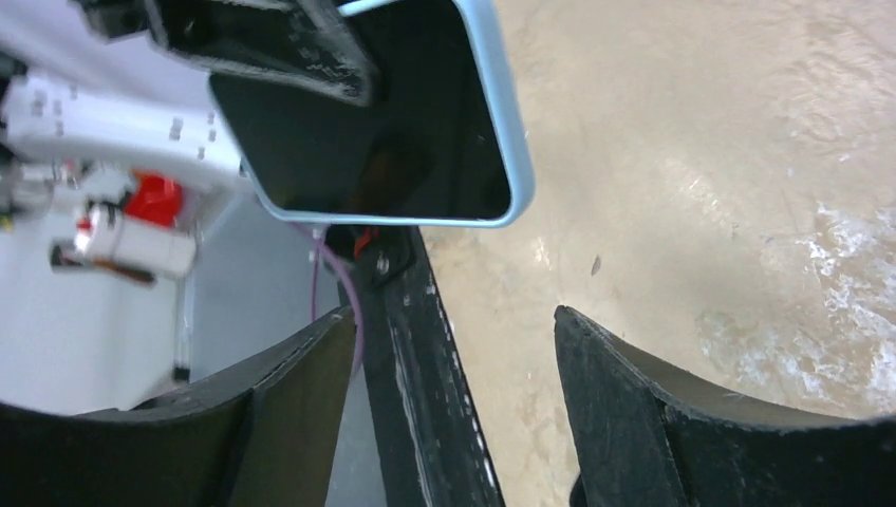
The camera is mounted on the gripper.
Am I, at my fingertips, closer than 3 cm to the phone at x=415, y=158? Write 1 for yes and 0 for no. 0
